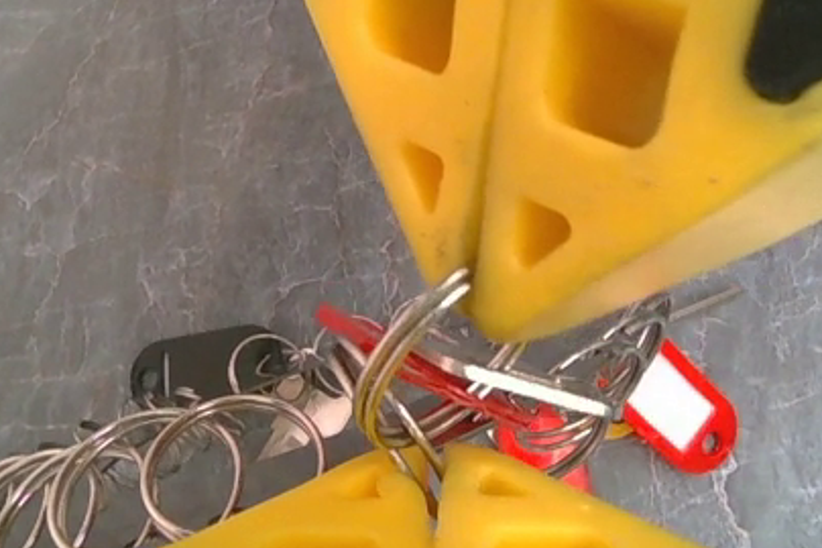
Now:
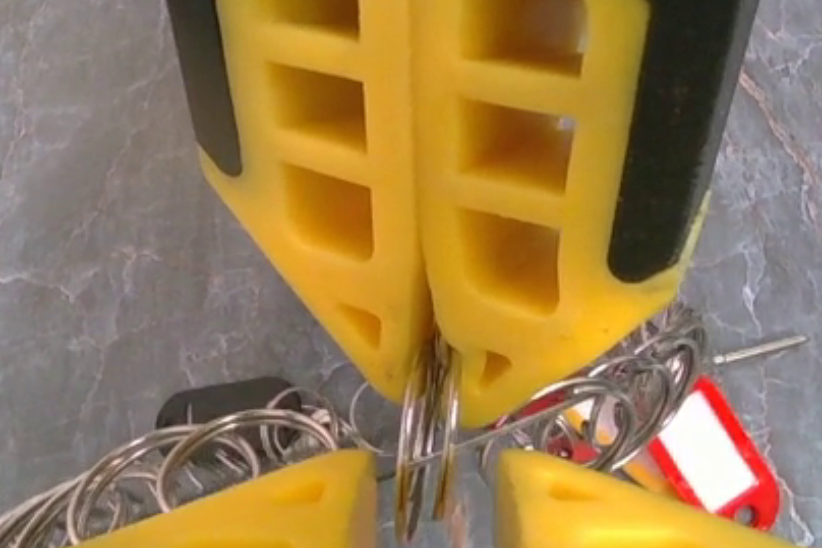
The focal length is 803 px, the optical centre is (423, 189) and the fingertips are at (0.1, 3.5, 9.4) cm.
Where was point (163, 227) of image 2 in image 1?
[125, 139]
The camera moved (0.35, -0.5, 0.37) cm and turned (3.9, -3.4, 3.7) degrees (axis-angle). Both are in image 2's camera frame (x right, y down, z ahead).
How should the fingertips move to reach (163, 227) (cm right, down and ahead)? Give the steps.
Match in image 1: (125, 139)
Lens distortion: small, but the shift is too small to rely on once the turn is undone
Depth by eye ≈ 27.9 cm
Right of the camera = (x - centre x) · depth / focal length = (163 - 423) · 27.9 / 803 = -9.0 cm
Down from the camera = (y - centre y) · depth / focal length = (227 - 189) · 27.9 / 803 = 1.3 cm
From the fingertips = (right, down, depth) - fingertips = (-9.0, 1.3, 27.9) - (0.1, 3.5, 9.4) = (-9.1, -2.2, 18.5) cm
Between the fingers? no
